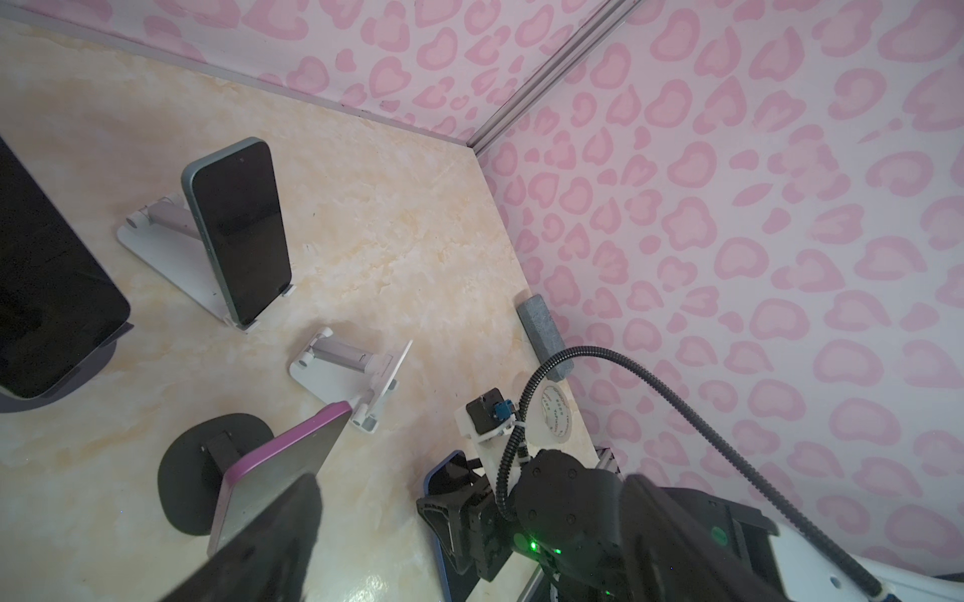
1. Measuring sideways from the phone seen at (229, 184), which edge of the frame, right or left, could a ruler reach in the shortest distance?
Left
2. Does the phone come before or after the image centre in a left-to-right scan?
Before
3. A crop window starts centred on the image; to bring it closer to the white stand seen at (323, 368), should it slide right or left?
Left
